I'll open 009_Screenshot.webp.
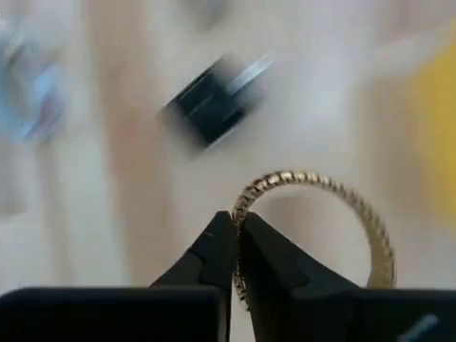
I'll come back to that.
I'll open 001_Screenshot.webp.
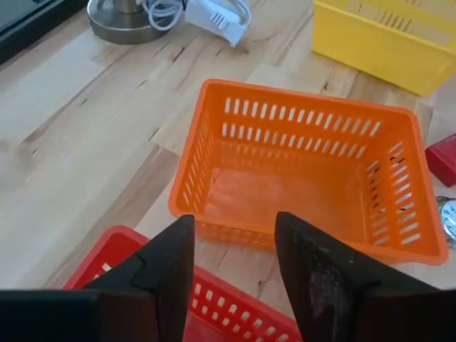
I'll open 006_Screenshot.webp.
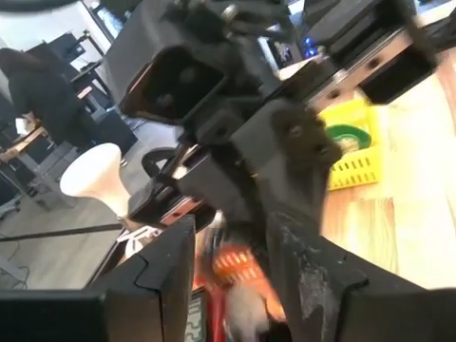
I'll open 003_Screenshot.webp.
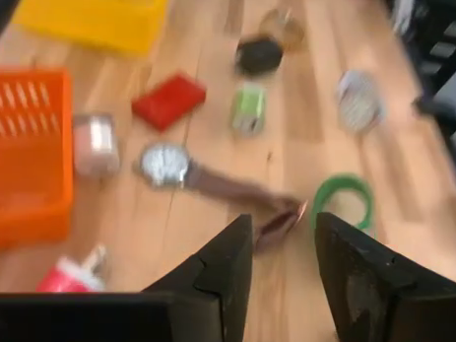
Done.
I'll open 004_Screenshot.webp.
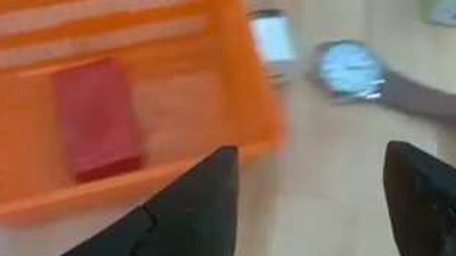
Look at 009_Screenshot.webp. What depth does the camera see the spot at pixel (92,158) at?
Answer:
Somewhere near 7.5 inches.
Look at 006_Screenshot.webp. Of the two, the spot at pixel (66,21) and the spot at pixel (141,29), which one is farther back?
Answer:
The spot at pixel (66,21) is the more distant one.
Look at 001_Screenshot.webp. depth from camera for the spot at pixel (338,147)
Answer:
Looks like 9.8 inches.
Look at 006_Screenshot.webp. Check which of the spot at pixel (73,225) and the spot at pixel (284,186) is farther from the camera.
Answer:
The spot at pixel (73,225) is the farther one.
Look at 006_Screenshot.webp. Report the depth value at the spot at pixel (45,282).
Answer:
92.9 inches, roughly.
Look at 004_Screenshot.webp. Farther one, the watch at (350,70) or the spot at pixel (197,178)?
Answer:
The watch at (350,70) sits farther back.
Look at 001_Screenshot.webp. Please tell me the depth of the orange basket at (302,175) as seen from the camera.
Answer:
10.1 inches or so.
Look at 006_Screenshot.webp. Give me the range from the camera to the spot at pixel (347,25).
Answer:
I'd estimate 5.0 inches.
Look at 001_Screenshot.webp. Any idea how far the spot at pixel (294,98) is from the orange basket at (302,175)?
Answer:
I get 2.6 inches.
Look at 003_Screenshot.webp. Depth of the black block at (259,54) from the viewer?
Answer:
About 12.7 inches.
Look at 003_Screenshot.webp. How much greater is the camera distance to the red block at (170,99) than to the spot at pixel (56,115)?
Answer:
My estimate is 1.7 inches.
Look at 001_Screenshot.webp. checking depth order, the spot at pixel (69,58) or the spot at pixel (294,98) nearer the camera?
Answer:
It's the spot at pixel (294,98).
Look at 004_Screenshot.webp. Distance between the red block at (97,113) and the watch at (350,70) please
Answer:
roughly 5.7 inches
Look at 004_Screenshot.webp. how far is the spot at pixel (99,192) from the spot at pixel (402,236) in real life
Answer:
Looks like 5.7 inches.
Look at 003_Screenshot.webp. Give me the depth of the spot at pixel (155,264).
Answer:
Its depth is about 8.7 inches.
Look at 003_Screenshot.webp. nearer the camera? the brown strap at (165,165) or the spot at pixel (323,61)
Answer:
the brown strap at (165,165)
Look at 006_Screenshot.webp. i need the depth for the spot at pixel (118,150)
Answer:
16.4 inches or so.
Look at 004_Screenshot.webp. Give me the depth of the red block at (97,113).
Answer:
It's about 10.2 inches away.
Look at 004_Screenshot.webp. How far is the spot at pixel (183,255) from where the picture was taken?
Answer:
It's about 2.5 inches away.
